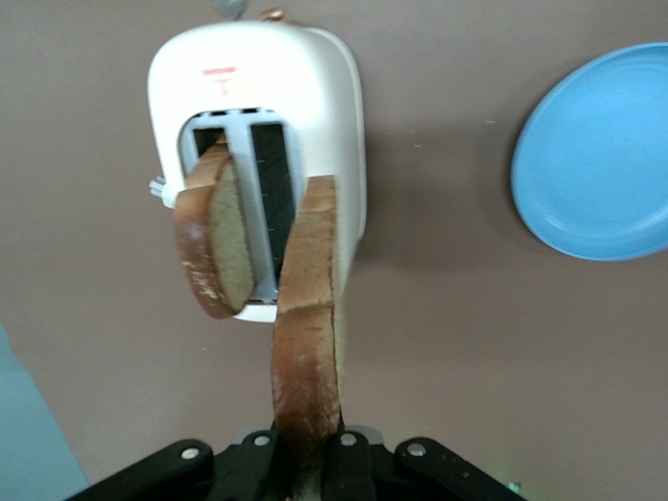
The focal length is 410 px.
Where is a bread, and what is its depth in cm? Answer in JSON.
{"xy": [212, 242], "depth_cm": 24.5}
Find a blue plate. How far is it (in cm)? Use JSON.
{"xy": [590, 162], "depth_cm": 39.0}
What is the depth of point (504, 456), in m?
0.581
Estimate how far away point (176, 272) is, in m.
0.524
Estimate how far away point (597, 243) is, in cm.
41.6
